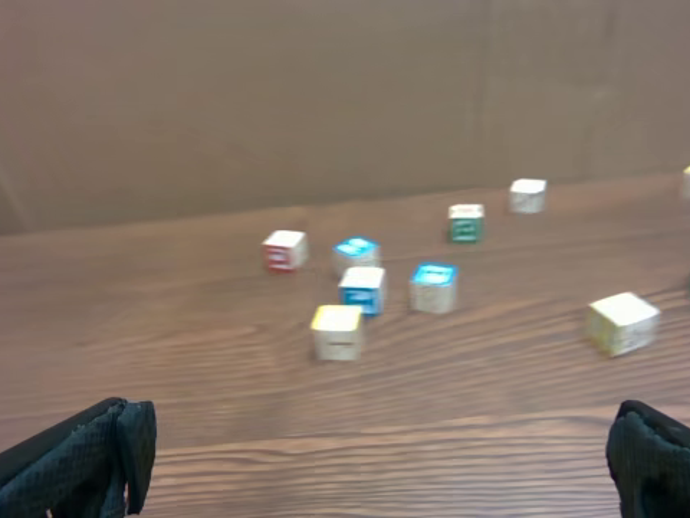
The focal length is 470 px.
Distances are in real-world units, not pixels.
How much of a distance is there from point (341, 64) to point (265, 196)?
20.1 centimetres

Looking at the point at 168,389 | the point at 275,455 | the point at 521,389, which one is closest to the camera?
the point at 275,455

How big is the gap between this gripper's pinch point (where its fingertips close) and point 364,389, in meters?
0.238

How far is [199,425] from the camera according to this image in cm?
31.6

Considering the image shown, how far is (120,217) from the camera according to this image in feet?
2.218

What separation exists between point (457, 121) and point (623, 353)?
0.354 metres

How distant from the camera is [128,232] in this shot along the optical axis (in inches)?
23.88

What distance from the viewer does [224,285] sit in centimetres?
46.7

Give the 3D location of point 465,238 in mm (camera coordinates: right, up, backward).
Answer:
(127, 22, -490)

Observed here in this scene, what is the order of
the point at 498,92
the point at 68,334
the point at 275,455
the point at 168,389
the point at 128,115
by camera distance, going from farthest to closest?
the point at 128,115, the point at 498,92, the point at 68,334, the point at 168,389, the point at 275,455

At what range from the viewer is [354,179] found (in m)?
0.623

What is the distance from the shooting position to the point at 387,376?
0.335 meters

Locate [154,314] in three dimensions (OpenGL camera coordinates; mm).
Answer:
(-176, -51, -438)

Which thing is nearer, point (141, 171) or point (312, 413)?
point (312, 413)

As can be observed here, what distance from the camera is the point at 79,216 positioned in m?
0.679

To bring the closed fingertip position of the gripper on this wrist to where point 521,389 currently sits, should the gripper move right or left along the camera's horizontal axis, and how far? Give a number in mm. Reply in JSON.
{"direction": "right", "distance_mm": 116}

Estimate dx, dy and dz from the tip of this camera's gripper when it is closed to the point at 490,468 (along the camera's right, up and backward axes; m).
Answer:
(0.080, -0.085, -0.166)

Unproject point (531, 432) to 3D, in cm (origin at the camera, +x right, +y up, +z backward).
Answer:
(11.3, -10.5, -27.7)

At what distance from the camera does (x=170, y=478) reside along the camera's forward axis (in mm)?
282

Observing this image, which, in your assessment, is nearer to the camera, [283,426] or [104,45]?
[283,426]

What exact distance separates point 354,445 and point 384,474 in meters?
0.027

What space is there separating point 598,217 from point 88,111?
62.8cm

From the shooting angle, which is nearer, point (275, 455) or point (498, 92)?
point (275, 455)

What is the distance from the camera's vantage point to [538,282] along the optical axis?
410 mm

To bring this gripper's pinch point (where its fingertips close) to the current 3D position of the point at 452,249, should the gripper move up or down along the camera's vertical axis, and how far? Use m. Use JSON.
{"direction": "up", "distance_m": 0.043}

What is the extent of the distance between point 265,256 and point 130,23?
1.042 ft

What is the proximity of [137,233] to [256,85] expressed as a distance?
238 millimetres
